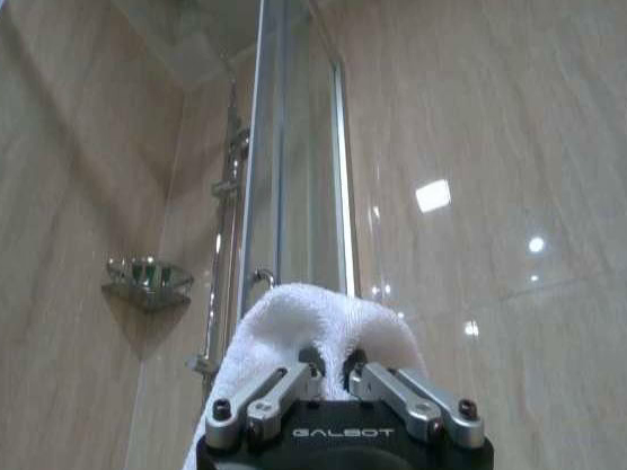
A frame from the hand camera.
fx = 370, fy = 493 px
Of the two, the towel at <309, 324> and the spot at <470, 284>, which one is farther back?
the spot at <470, 284>

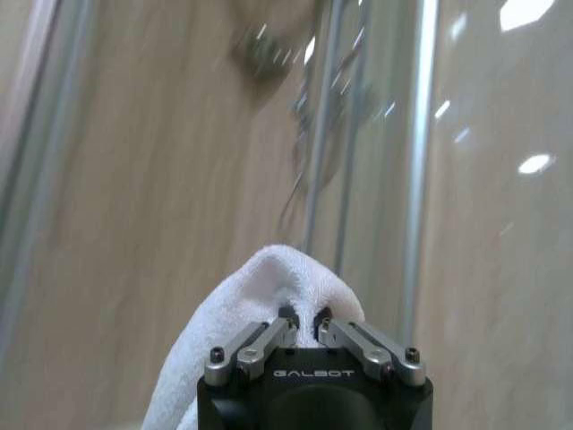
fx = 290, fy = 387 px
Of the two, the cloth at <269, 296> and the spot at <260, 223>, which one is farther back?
the spot at <260, 223>

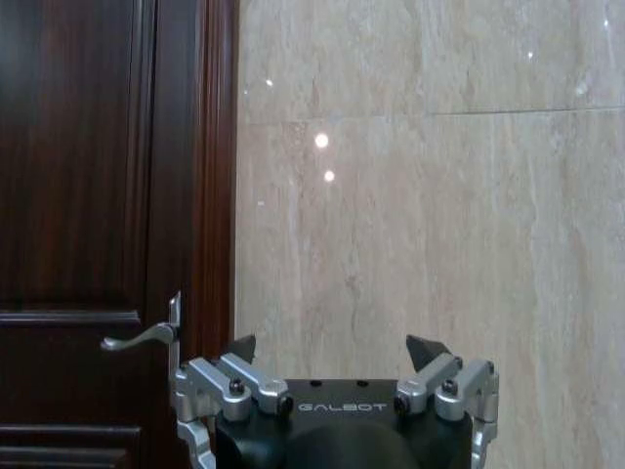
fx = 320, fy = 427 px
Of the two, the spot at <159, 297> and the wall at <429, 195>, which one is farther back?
the spot at <159, 297>

